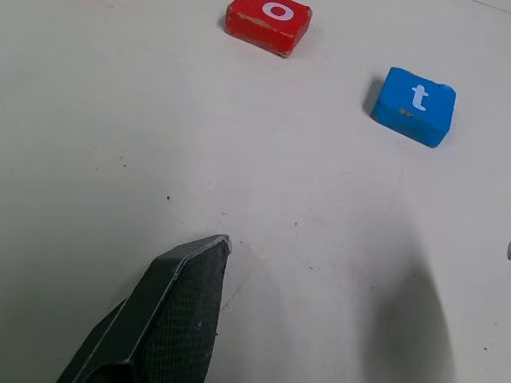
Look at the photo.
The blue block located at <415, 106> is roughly 3 centimetres across.
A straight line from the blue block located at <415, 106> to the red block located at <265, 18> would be 7 centimetres long.
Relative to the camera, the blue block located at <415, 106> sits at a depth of 16 centimetres.
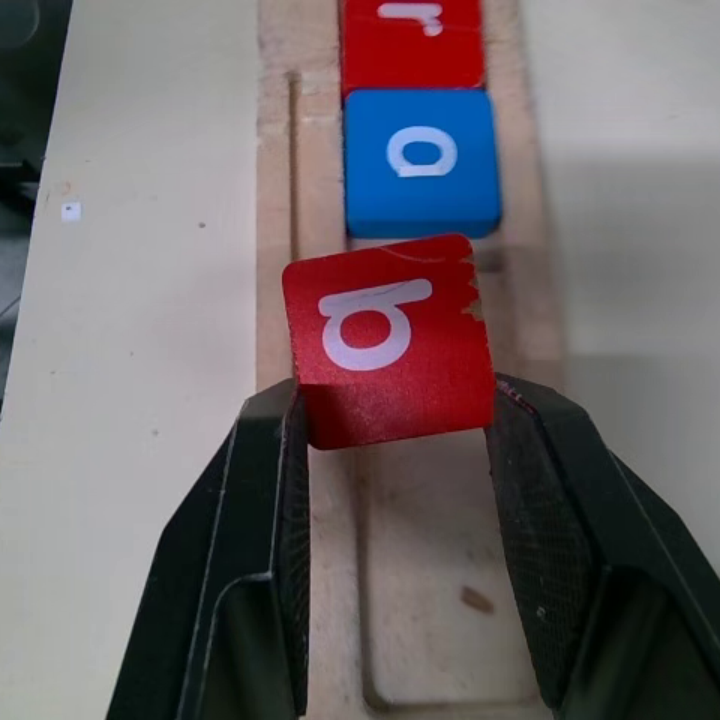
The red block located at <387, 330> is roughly 3 centimetres across.
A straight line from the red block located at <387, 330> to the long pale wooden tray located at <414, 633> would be 6 centimetres long.
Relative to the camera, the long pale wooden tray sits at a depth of 11 centimetres.
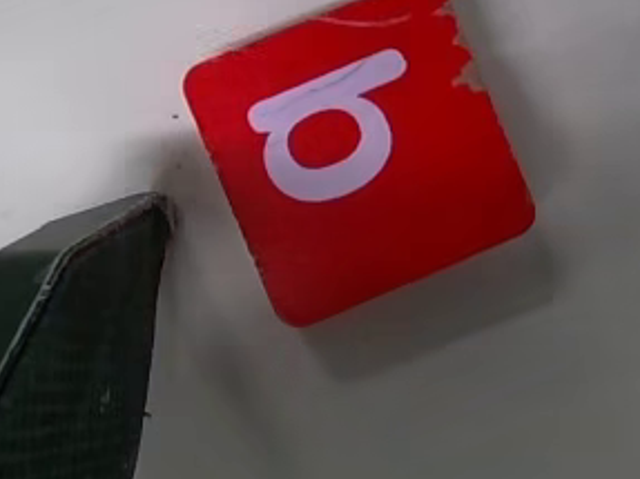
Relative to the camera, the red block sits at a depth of 10 centimetres.
